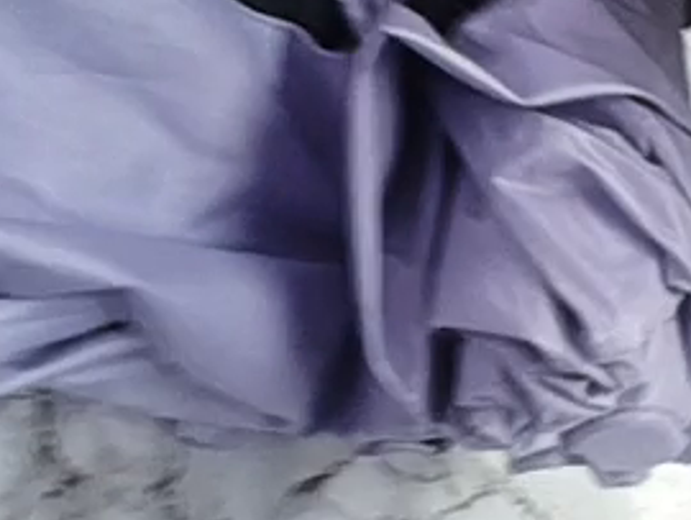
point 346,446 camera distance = 18.0 centimeters
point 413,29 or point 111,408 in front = Point 413,29
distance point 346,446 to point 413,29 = 9.6 centimeters
